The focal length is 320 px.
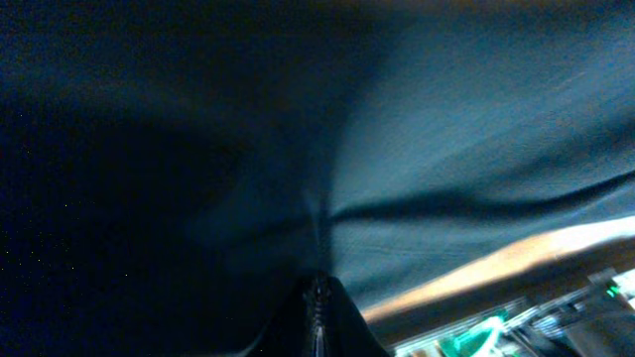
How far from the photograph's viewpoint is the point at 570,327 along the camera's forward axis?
1.021ft

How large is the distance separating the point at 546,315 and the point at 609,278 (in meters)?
0.07

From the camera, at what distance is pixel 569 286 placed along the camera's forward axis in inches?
11.60

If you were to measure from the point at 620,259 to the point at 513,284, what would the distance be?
14.5 centimetres

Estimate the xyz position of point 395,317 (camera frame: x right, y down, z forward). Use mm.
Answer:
(56, 103, 238)

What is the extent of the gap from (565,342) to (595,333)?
0.106ft

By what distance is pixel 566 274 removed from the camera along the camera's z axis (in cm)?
30.2

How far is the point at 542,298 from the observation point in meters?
0.28

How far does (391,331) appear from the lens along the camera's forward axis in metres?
0.23

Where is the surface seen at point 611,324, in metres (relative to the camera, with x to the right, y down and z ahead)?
(0.262, 0.131, 0.287)

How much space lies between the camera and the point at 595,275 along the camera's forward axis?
30.8cm

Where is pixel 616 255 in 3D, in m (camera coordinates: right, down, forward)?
(0.303, 0.078, 0.326)

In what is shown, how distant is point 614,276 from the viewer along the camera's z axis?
31.2 centimetres

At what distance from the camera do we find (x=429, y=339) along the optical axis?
0.788 ft

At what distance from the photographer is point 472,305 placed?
259mm
